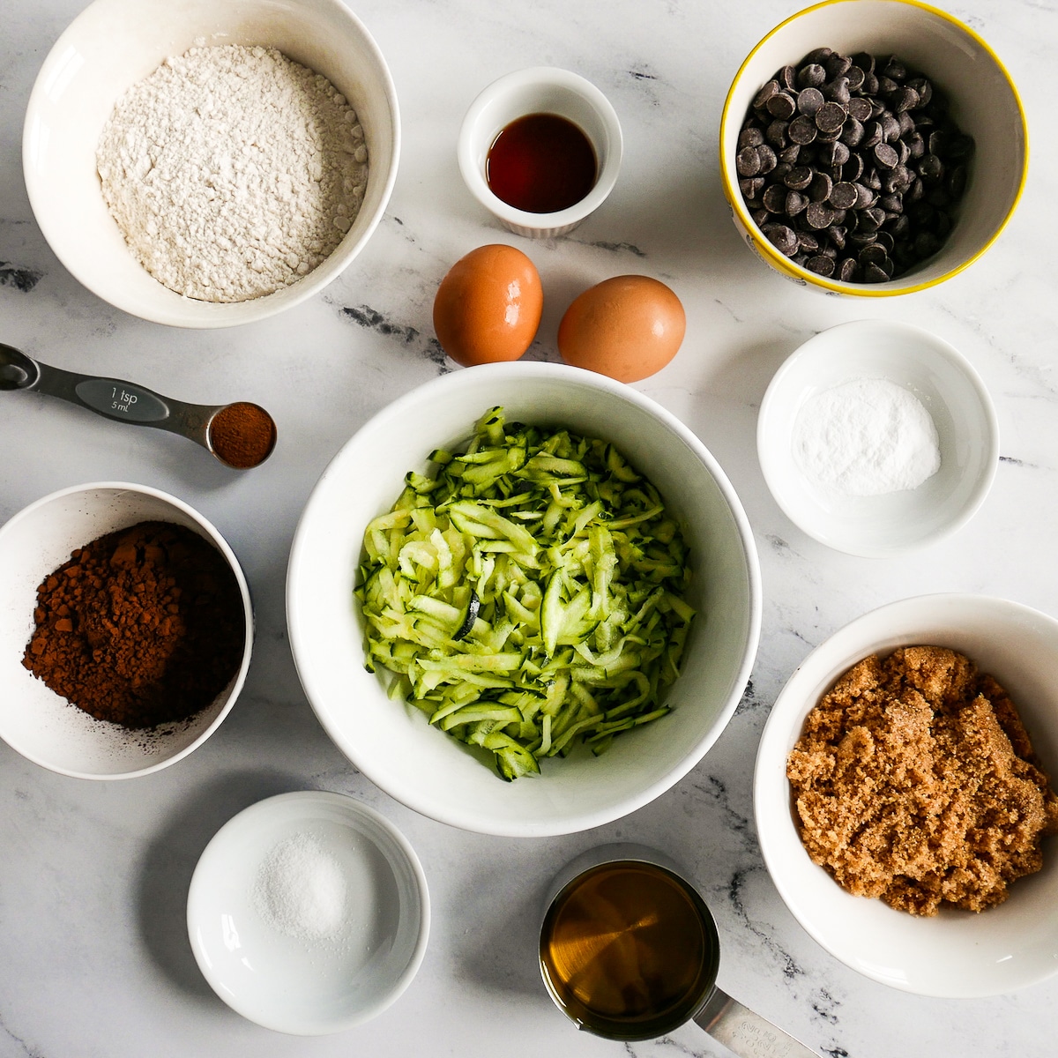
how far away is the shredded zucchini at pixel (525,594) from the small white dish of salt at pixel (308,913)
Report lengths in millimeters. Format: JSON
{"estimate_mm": 184}
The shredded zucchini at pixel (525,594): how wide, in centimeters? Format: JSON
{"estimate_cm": 13.8}
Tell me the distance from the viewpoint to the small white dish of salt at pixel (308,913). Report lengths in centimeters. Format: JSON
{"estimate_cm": 48.5}
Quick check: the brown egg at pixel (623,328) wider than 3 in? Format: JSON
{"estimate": false}
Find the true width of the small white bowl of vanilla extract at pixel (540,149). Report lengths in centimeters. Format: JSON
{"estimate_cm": 7.1}
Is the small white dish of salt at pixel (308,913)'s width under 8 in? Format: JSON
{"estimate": true}
